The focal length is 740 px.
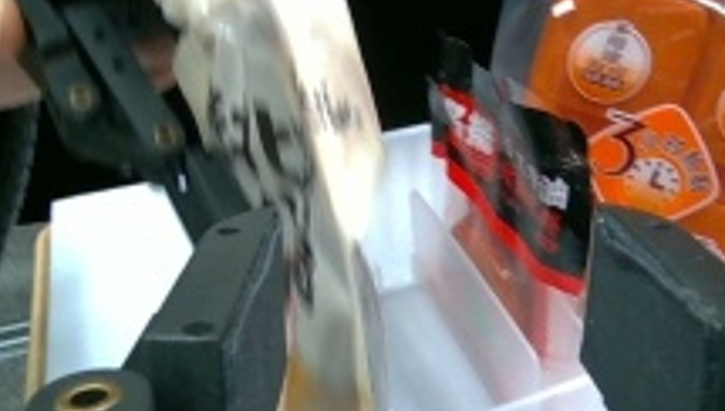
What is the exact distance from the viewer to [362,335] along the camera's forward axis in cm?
14.7

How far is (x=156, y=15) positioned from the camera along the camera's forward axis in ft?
0.695

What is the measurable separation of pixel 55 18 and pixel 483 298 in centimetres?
19.9

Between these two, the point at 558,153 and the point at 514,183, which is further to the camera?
the point at 514,183

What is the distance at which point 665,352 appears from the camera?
0.078m

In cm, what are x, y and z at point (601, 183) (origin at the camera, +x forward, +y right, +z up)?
(33.9, 11.2, 1.0)

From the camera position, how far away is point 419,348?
1.197ft

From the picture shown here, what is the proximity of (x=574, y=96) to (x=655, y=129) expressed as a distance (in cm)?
3.9

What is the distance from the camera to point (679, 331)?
0.248 feet

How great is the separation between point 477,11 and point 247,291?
122.0 centimetres

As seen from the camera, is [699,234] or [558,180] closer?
[558,180]

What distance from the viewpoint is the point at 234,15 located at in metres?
0.143

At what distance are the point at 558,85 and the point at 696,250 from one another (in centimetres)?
26.4

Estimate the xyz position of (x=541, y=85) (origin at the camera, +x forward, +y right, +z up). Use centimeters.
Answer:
(34.2, 8.4, 5.6)

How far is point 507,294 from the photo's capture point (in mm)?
311

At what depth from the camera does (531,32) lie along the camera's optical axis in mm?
339

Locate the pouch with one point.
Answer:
(315, 230)

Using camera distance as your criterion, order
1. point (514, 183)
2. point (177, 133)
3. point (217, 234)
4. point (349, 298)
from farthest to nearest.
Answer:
point (514, 183) > point (177, 133) > point (349, 298) > point (217, 234)
